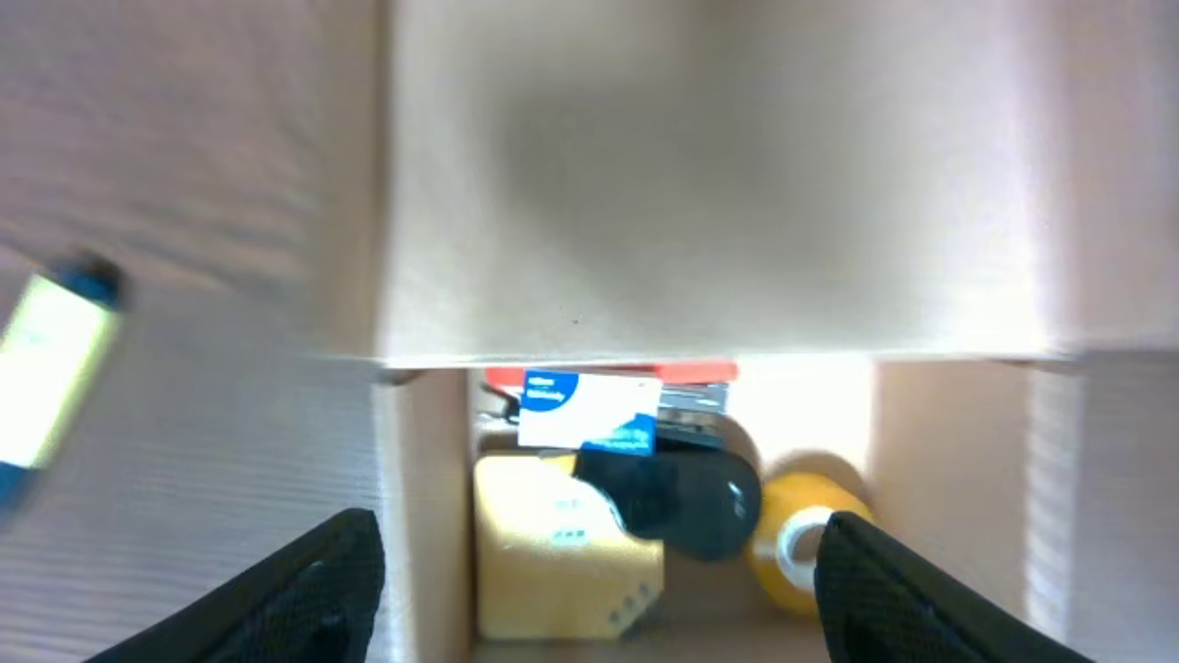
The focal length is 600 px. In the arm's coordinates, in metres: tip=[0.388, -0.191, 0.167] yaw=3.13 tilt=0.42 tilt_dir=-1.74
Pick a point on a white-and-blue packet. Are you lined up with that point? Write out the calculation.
White-and-blue packet: pixel (581, 409)
Spot straight below the gripper: (566, 404)
Offset right in the picture: about 0.006 m
Offset up in the picture: about -0.002 m
Picture right, in the arm's axes = (cos(yaw), sin(yaw)) = (cos(3.13), sin(3.13)) = (-1.000, 0.012)
Picture up, in the arm's axes = (-sin(yaw), cos(yaw)) = (-0.012, -1.000)
Move = offset right * picture right + offset up * picture up = 0.006 * (-1.000, 0.012) + (-0.002) * (-0.012, -1.000) = (-0.006, 0.002) m
New position = tip + move = (0.388, -0.191) + (-0.006, 0.002) = (0.382, -0.189) m
Distance to move = sqrt((-0.006)^2 + 0.002^2) = 0.006 m
Lined up (within 0.02 m)? 0.006 < 0.02, so yes
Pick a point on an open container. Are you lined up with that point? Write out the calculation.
Open container: pixel (420, 525)
Spot straight below the gripper: (566, 404)
Offset right in the picture: about -0.046 m
Offset up in the picture: about -0.032 m
Picture right, in the arm's axes = (cos(yaw), sin(yaw)) = (cos(3.13), sin(3.13)) = (-1.000, 0.012)
Picture up, in the arm's axes = (-sin(yaw), cos(yaw)) = (-0.012, -1.000)
Move = offset right * picture right + offset up * picture up = -0.046 * (-1.000, 0.012) + (-0.032) * (-0.012, -1.000) = (0.046, 0.031) m
New position = tip + move = (0.388, -0.191) + (0.046, 0.031) = (0.434, -0.160) m
Distance to move = sqrt(0.046^2 + 0.031^2) = 0.055 m
Lined up (within 0.02 m)? 0.055 >= 0.02, so no
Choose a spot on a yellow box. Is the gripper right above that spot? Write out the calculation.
Yellow box: pixel (538, 551)
Spot straight below the gripper: (566, 404)
Offset right in the picture: about -0.010 m
Offset up in the picture: about -0.067 m
Picture right, in the arm's axes = (cos(yaw), sin(yaw)) = (cos(3.13), sin(3.13)) = (-1.000, 0.012)
Picture up, in the arm's axes = (-sin(yaw), cos(yaw)) = (-0.012, -1.000)
Move = offset right * picture right + offset up * picture up = -0.010 * (-1.000, 0.012) + (-0.067) * (-0.012, -1.000) = (0.011, 0.067) m
New position = tip + move = (0.388, -0.191) + (0.011, 0.067) = (0.399, -0.124) m
Distance to move = sqrt(0.011^2 + 0.067^2) = 0.068 m
Lined up (within 0.02 m)? 0.068 >= 0.02, so no
